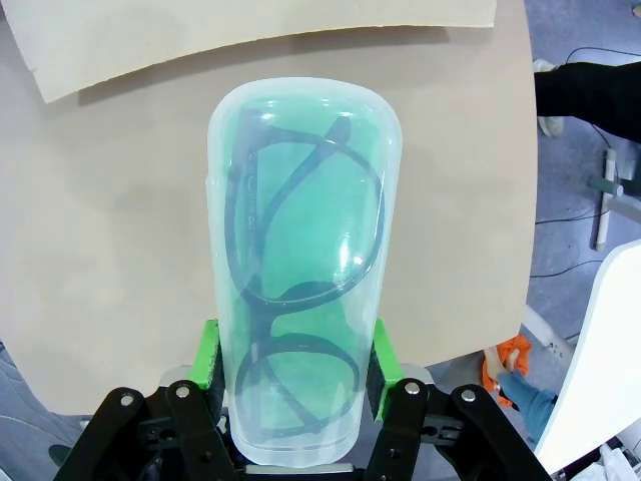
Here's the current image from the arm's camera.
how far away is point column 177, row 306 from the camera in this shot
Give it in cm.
Roughly 30.4 centimeters

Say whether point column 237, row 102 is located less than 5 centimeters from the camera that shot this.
No

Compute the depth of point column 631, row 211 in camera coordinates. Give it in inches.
Roughly 48.1 inches

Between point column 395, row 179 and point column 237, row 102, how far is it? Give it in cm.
Roughly 5.3 centimeters

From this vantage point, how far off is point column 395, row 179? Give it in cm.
Roughly 11.0 centimeters

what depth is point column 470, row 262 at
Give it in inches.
Roughly 12.9 inches

